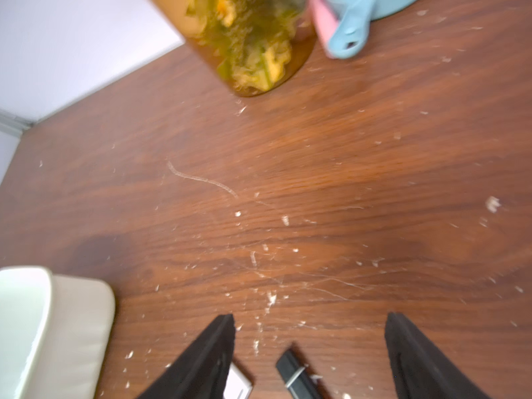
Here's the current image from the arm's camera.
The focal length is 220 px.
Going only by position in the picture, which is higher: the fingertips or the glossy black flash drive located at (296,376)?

the fingertips

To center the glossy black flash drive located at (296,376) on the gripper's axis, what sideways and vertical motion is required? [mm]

6 millimetres left, then 99 millimetres down

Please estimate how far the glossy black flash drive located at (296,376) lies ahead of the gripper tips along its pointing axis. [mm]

34 millimetres

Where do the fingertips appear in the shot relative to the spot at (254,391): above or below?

above

